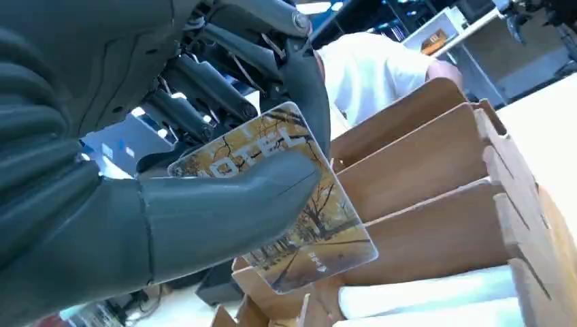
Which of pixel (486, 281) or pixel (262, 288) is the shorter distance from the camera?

pixel (486, 281)

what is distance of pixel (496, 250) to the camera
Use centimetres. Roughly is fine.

12

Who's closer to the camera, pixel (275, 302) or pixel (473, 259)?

pixel (473, 259)

